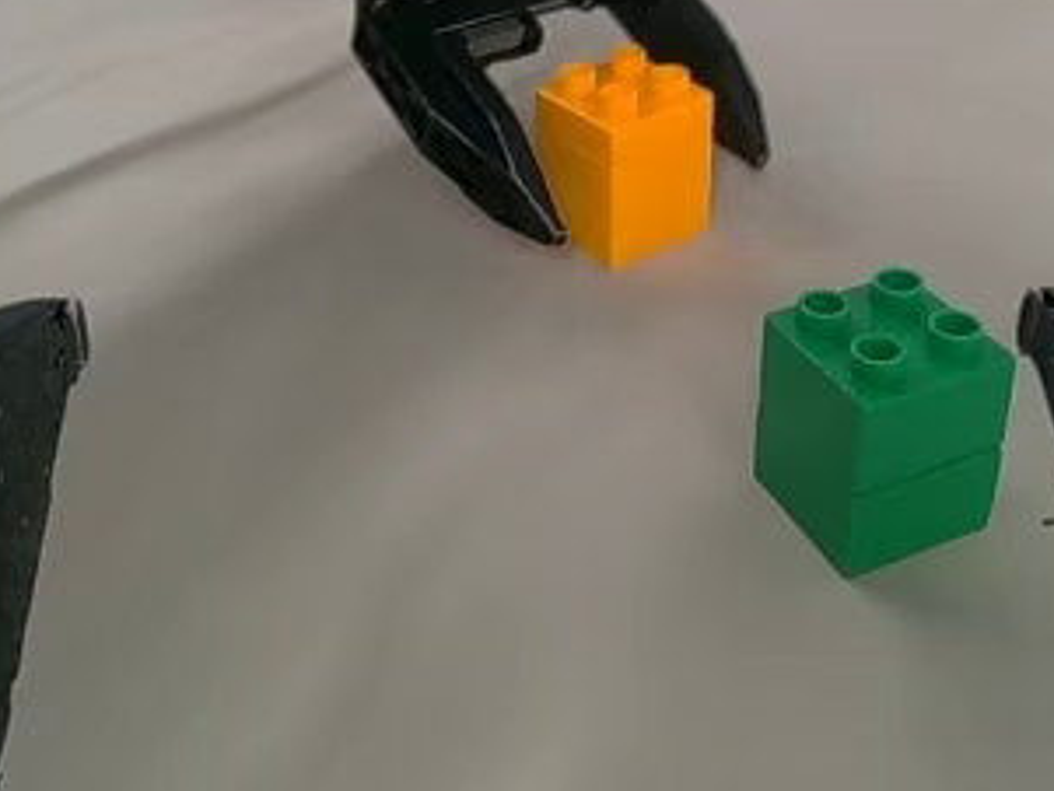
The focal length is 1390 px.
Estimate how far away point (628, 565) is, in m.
0.25
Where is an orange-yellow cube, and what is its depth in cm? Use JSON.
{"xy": [628, 145], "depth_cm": 31.2}
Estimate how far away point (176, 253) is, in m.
0.35
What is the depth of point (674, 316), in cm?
31.2
